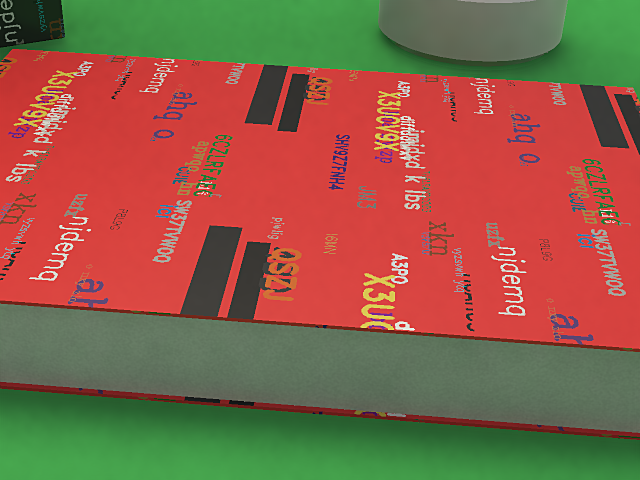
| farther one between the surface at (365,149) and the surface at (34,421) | the surface at (365,149) |
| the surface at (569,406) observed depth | 9.6 inches |
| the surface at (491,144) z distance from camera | 12.6 inches |
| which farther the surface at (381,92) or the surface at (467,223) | the surface at (381,92) |
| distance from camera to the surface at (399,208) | 11.2 inches |
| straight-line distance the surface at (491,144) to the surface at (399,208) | 2.1 inches |
